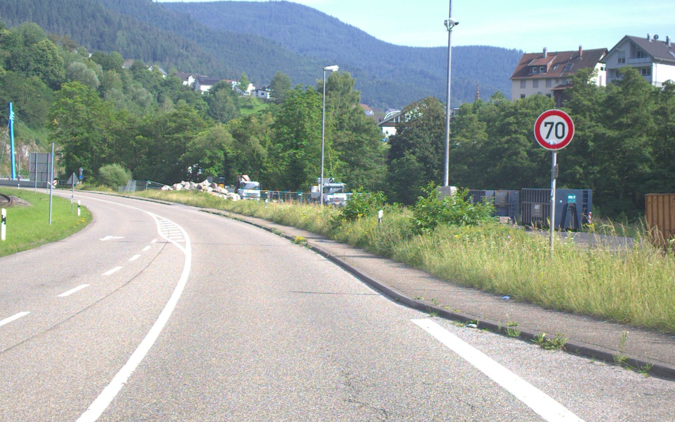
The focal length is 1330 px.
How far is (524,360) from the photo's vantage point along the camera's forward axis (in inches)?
518

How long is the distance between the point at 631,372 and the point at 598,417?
8.03 feet

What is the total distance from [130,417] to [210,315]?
8.84 m

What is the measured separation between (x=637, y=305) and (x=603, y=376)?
3868 millimetres

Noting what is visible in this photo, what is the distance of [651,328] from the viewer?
14640mm

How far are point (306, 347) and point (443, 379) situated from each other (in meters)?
2.84

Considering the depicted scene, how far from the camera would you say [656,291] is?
51.7ft

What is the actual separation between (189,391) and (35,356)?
3123 millimetres

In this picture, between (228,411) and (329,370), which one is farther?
(329,370)

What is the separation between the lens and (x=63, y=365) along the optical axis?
1296 cm

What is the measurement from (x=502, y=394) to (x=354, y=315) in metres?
7.72

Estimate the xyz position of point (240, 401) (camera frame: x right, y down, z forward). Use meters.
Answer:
(-0.77, 1.50, 10.57)

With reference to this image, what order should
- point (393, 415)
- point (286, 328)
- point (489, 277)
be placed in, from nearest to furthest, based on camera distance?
point (393, 415), point (286, 328), point (489, 277)

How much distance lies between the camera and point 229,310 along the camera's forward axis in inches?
762

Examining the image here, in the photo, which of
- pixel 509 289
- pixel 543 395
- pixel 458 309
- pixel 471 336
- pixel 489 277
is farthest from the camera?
pixel 489 277

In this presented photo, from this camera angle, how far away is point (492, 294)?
20.7m

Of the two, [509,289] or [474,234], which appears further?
[474,234]

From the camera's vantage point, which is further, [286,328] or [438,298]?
[438,298]

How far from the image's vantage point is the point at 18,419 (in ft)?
31.8

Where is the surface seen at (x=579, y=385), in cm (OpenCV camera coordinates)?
(207, 148, 1140)

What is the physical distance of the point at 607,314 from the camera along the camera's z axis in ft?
52.0

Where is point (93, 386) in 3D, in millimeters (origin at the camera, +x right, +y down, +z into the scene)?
(-2088, 1497, 11416)

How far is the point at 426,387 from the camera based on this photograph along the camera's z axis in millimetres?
11261
